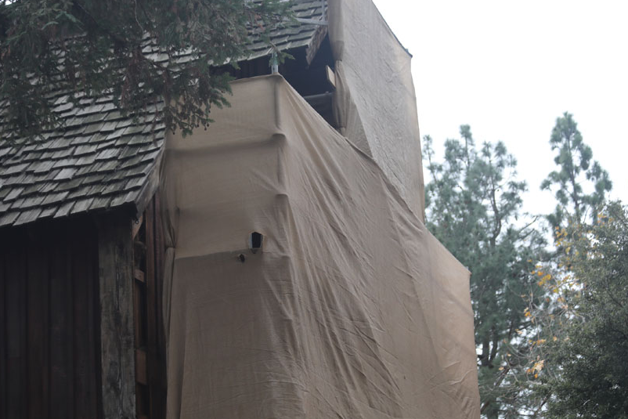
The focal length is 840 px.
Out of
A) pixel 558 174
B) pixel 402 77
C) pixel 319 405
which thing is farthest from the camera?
pixel 558 174

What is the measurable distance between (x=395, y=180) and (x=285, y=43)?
5.78ft

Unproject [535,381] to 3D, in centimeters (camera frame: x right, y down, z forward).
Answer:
(444, 343, 1680)

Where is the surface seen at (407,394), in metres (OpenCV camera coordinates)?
(0.74, 1.46, 6.62)

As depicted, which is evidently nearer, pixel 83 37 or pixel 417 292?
pixel 83 37

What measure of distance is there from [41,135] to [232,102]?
4.49ft

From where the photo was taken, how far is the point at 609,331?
12.5 m

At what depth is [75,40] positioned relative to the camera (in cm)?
560

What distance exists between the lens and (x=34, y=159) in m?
7.52

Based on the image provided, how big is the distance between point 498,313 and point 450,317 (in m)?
12.4

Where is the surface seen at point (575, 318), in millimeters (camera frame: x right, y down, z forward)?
(4649, 1938, 14951)

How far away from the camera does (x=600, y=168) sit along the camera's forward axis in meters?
23.0

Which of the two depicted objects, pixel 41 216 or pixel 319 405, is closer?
pixel 319 405

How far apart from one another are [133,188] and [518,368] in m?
14.3

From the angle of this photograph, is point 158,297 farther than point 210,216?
Yes

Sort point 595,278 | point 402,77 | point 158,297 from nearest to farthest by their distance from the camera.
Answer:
point 158,297 < point 402,77 < point 595,278

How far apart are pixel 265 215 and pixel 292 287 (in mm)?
521

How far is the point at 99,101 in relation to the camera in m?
8.10

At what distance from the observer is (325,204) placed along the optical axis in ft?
20.4

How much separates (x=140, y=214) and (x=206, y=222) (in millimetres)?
1393

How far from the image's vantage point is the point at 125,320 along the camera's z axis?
6.60 meters

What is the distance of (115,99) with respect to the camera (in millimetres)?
5840

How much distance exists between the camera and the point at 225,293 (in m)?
5.43
